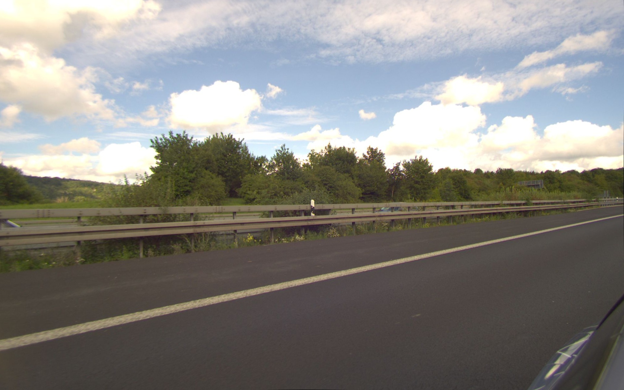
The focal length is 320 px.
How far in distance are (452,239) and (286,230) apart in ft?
19.4

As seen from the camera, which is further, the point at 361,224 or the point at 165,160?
the point at 165,160

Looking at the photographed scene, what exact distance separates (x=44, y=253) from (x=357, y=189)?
36527 mm

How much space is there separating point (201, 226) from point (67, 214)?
3.00 metres

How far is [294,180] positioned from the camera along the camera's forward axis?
38.9 metres

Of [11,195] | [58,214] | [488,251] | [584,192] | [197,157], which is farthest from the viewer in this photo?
[11,195]

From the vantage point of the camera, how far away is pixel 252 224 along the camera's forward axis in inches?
390

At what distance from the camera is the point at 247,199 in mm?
38292

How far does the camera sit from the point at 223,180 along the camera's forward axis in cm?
4368

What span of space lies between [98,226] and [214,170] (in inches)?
1323

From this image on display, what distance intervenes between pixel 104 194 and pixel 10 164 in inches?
2858

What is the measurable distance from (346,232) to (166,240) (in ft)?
21.2

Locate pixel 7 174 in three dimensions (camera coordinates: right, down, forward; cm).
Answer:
(-5069, -275, 5453)

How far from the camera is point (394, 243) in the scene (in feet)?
31.2

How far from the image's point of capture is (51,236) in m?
6.86

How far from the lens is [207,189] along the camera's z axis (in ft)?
106

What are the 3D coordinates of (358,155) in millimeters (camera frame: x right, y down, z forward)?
(7783, -5286, 49301)

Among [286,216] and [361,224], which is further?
[361,224]

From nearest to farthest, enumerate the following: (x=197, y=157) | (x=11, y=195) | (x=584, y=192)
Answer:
(x=197, y=157)
(x=584, y=192)
(x=11, y=195)

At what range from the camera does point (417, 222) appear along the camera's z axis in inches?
590

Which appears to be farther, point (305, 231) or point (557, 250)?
point (305, 231)

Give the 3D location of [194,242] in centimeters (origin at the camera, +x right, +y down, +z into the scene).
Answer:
(-316, 138, 899)

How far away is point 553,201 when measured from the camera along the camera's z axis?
29.0 m
